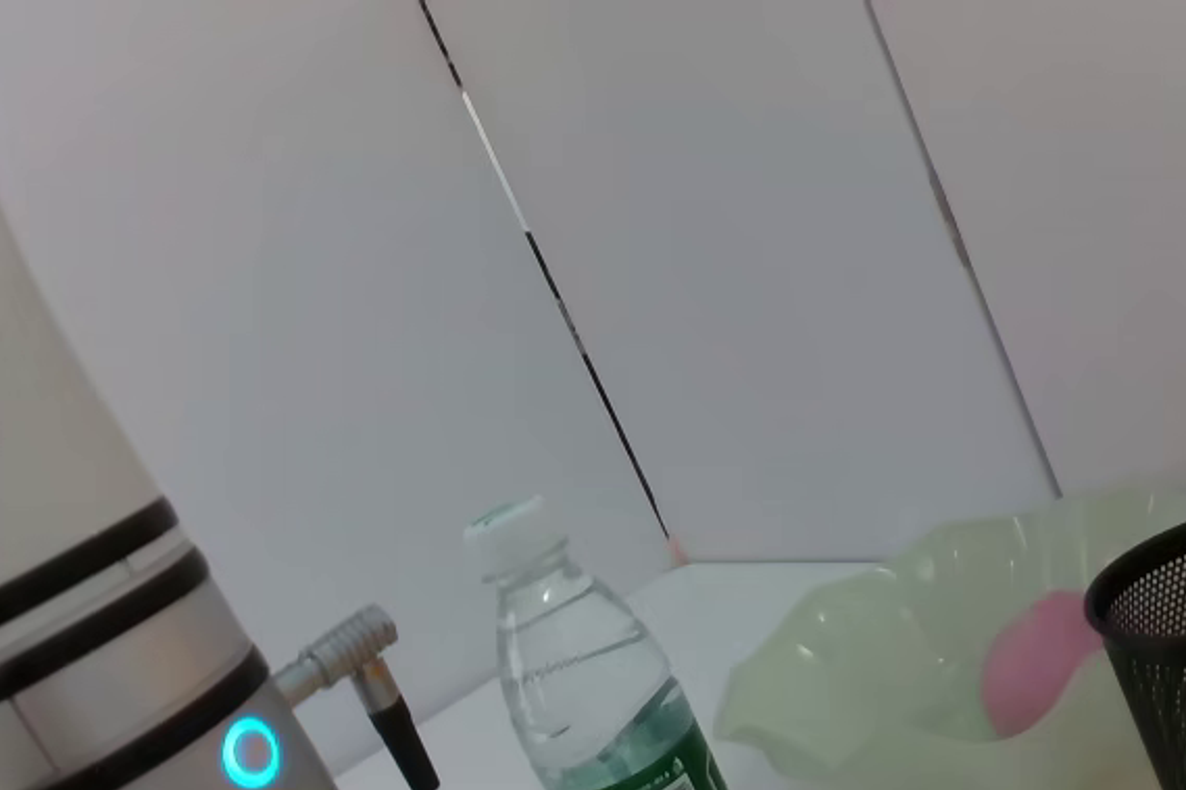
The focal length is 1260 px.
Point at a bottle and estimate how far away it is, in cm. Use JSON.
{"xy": [613, 741], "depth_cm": 42.6}
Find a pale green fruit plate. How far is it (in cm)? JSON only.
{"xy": [859, 697], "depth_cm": 55.6}
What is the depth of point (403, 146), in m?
0.90
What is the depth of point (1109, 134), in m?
0.52
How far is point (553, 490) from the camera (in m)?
0.95
